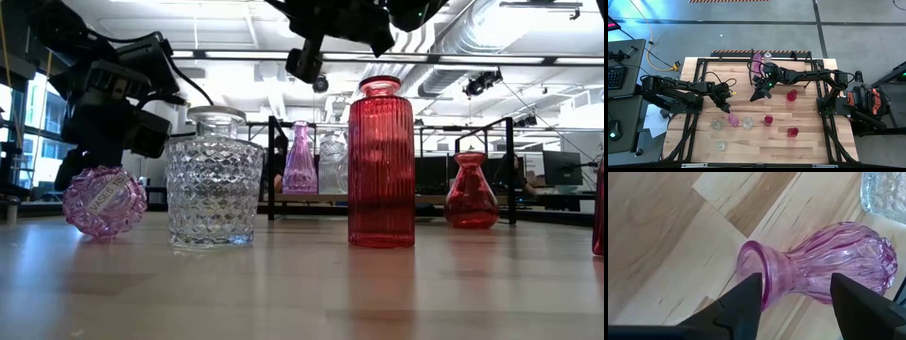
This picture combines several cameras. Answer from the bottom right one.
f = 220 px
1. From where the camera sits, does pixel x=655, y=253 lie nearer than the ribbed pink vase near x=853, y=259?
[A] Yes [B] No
A
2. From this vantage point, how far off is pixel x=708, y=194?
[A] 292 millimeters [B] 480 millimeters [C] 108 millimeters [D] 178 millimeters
C
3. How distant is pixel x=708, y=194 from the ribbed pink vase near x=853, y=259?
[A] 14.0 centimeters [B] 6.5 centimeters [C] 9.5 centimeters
C
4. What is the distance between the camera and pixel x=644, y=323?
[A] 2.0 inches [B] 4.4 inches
B
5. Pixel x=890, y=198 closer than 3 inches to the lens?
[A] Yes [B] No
B
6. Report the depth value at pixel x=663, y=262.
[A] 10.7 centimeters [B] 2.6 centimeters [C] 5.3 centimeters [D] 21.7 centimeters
A
